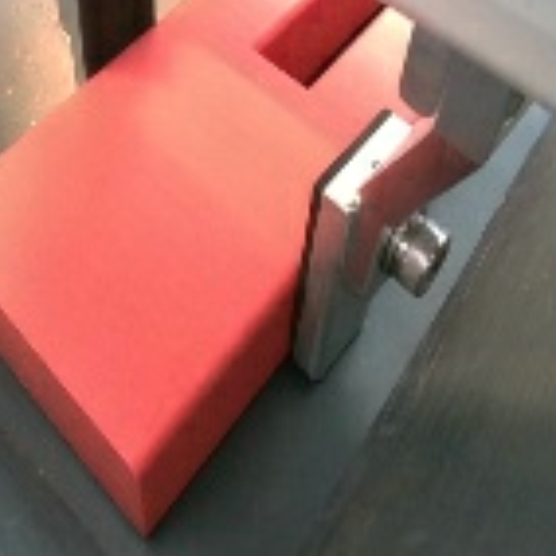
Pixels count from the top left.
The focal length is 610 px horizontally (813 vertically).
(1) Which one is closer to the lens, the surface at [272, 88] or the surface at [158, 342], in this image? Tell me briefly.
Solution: The surface at [158, 342], I think.
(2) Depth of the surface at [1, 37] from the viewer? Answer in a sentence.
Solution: I'd say 18.3 cm.
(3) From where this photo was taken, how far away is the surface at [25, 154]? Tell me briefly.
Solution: About 13.4 cm.
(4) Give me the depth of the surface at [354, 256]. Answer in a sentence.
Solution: It's roughly 12.0 cm from the lens.
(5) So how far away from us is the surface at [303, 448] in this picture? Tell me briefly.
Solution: 13.0 cm from the camera.
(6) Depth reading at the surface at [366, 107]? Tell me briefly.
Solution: Maybe 15.4 cm.
